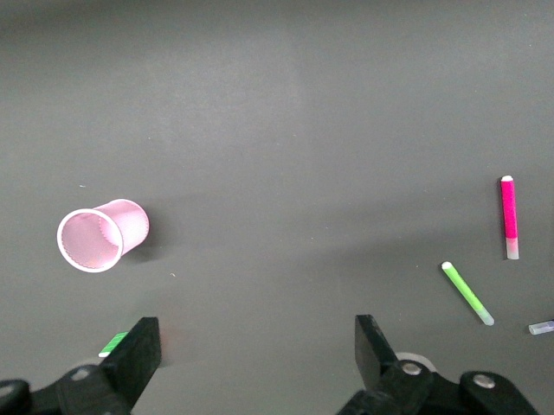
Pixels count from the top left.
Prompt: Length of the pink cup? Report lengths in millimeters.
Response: 126 mm

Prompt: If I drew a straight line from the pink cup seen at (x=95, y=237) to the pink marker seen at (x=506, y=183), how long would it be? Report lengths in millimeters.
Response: 624 mm

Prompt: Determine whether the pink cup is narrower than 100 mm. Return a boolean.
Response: True

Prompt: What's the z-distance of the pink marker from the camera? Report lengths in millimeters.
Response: 503 mm

